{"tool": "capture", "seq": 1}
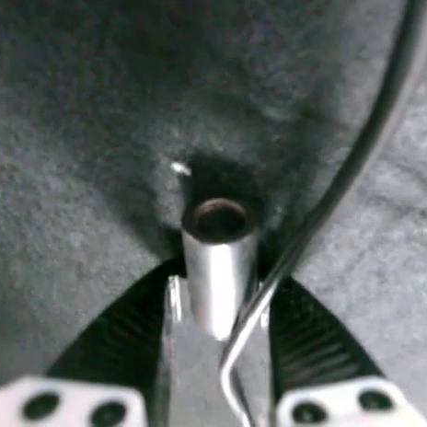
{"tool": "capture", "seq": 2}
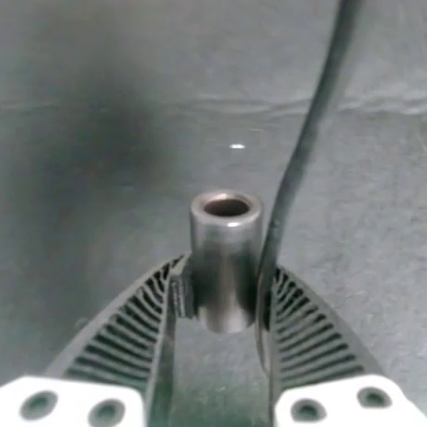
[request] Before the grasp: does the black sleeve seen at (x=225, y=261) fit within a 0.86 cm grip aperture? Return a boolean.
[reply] False
